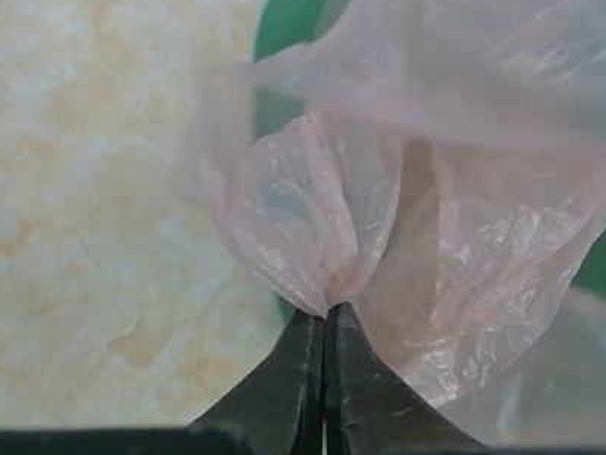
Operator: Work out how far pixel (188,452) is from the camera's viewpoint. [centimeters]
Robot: 3.4 centimeters
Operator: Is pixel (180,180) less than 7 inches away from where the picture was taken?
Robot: no
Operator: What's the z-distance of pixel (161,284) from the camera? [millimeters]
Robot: 437 millimeters
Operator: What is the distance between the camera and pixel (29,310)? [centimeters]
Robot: 42.7 centimeters
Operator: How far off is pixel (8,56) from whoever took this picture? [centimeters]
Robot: 47.2 centimeters
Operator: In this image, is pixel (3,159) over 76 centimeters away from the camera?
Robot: no
